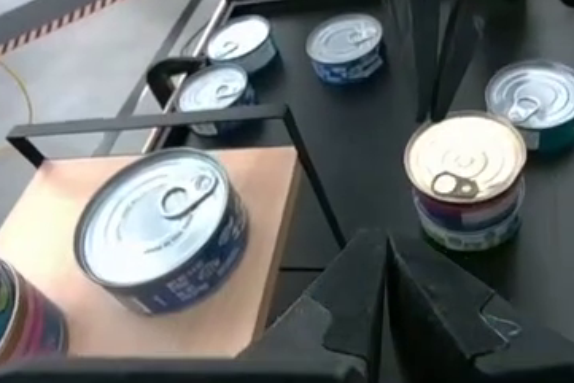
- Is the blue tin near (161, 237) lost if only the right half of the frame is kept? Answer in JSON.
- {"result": "yes"}
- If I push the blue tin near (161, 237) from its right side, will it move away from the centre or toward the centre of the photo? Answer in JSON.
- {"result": "away from the centre"}
